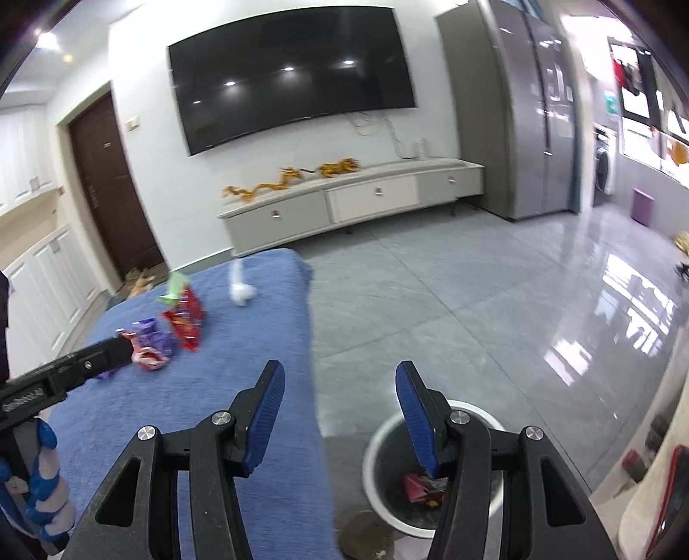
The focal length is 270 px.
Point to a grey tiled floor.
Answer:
(474, 319)

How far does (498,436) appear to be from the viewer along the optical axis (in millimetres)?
67

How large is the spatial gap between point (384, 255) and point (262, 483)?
4.439 ft

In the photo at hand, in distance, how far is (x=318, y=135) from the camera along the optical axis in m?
1.498

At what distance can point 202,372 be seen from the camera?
1.008 feet

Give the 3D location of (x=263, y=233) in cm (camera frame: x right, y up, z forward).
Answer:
(-45.1, 39.4, 149.0)

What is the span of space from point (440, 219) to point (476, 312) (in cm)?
99.3

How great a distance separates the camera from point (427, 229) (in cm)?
162.8

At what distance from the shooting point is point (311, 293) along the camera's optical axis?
1268 millimetres

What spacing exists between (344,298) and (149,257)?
2165mm

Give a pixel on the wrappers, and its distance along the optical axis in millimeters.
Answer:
(188, 333), 349 millimeters

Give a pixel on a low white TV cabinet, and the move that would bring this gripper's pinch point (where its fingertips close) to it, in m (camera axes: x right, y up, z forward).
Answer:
(345, 203), offset (0.029, 0.622, 1.394)

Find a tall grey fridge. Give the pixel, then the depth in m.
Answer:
(530, 116), 1.083 m

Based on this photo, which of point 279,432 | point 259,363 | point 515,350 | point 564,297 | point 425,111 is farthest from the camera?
point 425,111

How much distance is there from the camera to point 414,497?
1.335 feet

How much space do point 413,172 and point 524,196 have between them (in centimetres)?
82.6

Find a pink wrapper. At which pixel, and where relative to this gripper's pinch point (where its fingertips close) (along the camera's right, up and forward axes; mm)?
(414,485), offset (152, -346, 307)

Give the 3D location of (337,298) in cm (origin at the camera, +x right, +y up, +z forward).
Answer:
(-1.2, 0.9, 119.4)

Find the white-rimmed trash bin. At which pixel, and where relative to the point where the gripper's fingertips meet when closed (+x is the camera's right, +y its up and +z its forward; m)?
[388,513], offset (0.068, -0.270, 0.157)

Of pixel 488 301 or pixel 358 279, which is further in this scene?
pixel 358 279

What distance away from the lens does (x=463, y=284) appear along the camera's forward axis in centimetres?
111.0

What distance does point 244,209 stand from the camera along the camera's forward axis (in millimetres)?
1378

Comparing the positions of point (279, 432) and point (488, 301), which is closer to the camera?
point (279, 432)
